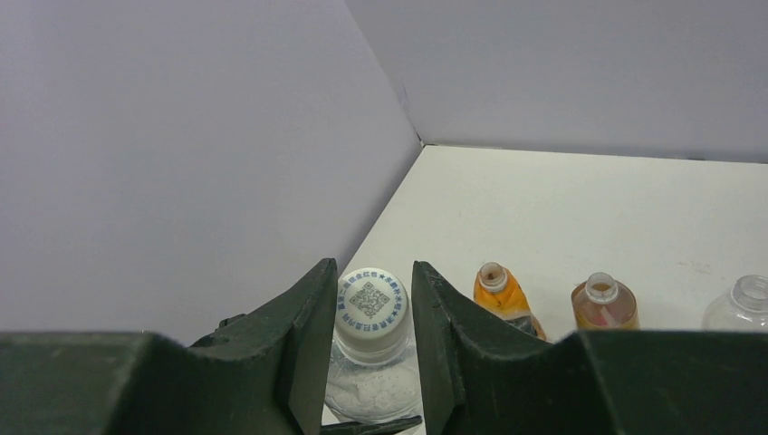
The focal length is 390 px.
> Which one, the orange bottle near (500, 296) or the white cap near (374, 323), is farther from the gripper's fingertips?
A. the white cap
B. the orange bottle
B.
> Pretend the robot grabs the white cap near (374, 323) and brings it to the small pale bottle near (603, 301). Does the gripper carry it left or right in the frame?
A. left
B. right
B.
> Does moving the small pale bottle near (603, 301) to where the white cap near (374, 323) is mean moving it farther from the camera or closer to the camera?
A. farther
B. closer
B.
